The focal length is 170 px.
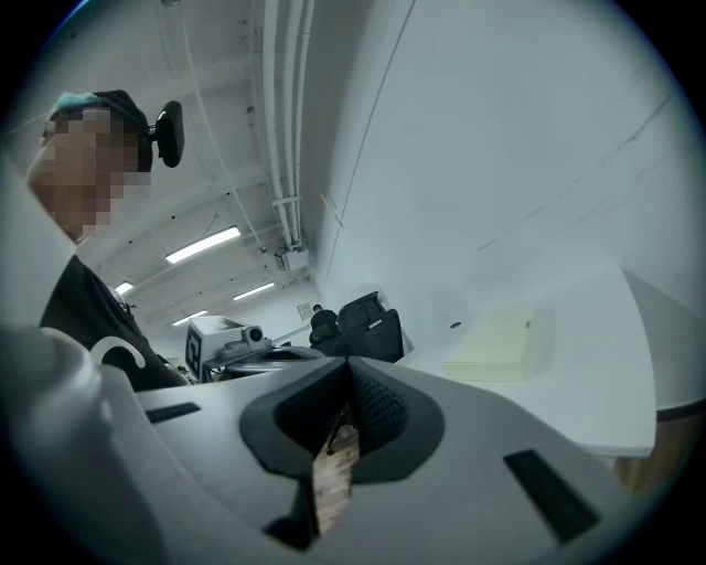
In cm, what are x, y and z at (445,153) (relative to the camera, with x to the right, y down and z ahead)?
(44.0, -60.3, 63.6)

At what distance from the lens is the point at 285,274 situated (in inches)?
187.38

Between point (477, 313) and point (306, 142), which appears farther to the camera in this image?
point (306, 142)

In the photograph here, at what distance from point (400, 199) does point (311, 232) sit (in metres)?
2.68

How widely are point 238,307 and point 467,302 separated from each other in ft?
18.47

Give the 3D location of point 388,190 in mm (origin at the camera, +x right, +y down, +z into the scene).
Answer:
(248, -628, 1091)

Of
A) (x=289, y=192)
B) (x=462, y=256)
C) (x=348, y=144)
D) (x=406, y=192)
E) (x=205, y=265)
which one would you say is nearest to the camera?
(x=462, y=256)

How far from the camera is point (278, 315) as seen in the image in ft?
15.29

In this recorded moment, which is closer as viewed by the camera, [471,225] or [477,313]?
[471,225]

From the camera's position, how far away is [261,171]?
2.16 m

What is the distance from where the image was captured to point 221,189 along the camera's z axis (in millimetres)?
2008

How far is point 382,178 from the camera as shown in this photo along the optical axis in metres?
1.10

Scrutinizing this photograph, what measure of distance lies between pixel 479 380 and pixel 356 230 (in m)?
1.62

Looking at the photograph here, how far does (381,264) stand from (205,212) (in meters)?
3.01

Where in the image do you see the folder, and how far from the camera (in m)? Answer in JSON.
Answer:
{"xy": [495, 345], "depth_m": 0.368}

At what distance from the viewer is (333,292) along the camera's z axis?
367.5 centimetres

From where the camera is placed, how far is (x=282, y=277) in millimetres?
4848

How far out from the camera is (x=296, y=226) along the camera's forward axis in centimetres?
268.9
